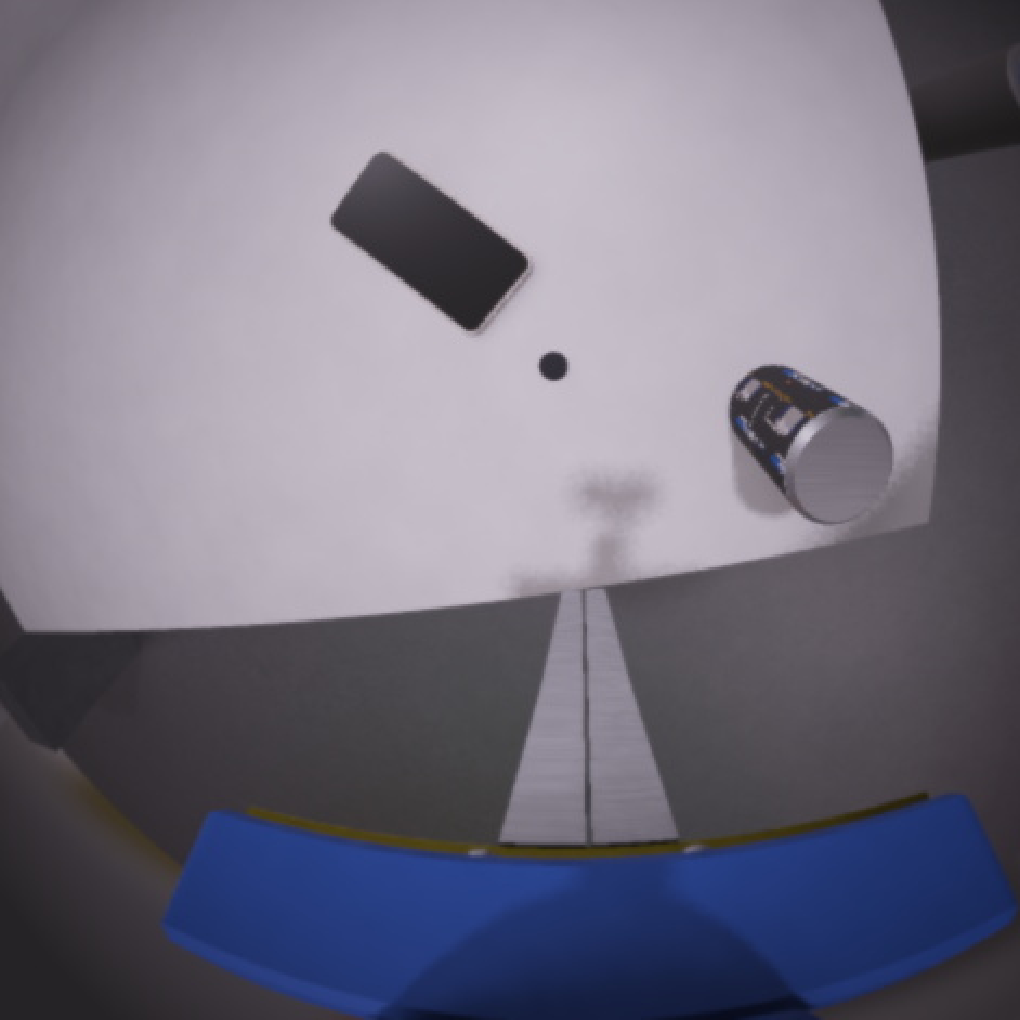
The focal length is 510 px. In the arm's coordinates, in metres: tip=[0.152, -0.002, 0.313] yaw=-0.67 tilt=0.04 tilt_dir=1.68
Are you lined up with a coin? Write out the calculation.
Coin: at (553, 367)
Spot straight below the gripper: (588, 410)
Error right in the image ≈ -0.023 m
Error up in the image ≈ 0.032 m
Image right, in the arm's axes = (cos(yaw), sin(yaw)) = (cos(-0.67), sin(-0.67)) = (0.784, -0.621)
Image up, in the arm's axes = (-sin(yaw), cos(yaw)) = (0.621, 0.784)
Move = error right × image right + error up × image up = -0.023 × (0.784, -0.621) + 0.032 × (0.621, 0.784) = (0.002, 0.039) m
Goal = tip + move = (0.152, -0.002) + (0.002, 0.039) = (0.154, 0.037) m
Length of the move = √(0.002² + 0.039²) = 0.039 m
Lined up (within 0.02 m)? 0.039 ≥ 0.02, so no
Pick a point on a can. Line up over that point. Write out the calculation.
Can: at (813, 442)
Spot straight below the gripper: (588, 410)
Error right in the image ≈ 0.112 m
Error up in the image ≈ 0.017 m (measured in the arm's xy plane; from this camera angle, the point appears below the landing spot)
Image right, in the arm's axes = (cos(yaw), sin(yaw)) = (cos(-0.67), sin(-0.67)) = (0.784, -0.621)
Image up, in the arm's axes = (-sin(yaw), cos(yaw)) = (0.621, 0.784)
Move = error right × image right + error up × image up = 0.112 × (0.784, -0.621) + 0.017 × (0.621, 0.784) = (0.098, -0.056) m
Goal = tip + move = (0.152, -0.002) + (0.098, -0.056) = (0.250, -0.058) m
Length of the move = √(0.098² + (-0.056)²) = 0.113 m
Already lined up (within 0.02 m)? 0.113 ≥ 0.02, so no
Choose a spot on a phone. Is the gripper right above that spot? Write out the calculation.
Phone: at (429, 241)
Spot straight below the gripper: (588, 410)
Error right in the image ≈ -0.100 m
Error up in the image ≈ 0.125 m
Image right, in the arm's axes = (cos(yaw), sin(yaw)) = (cos(-0.67), sin(-0.67)) = (0.784, -0.621)
Image up, in the arm's axes = (-sin(yaw), cos(yaw)) = (0.621, 0.784)
Move = error right × image right + error up × image up = -0.100 × (0.784, -0.621) + 0.125 × (0.621, 0.784) = (-0.001, 0.160) m
Goal = tip + move = (0.152, -0.002) + (-0.001, 0.160) = (0.151, 0.158) m
Length of the move = √((-0.001)² + 0.160²) = 0.160 m
Lined up (within 0.02 m)? 0.160 ≥ 0.02, so no
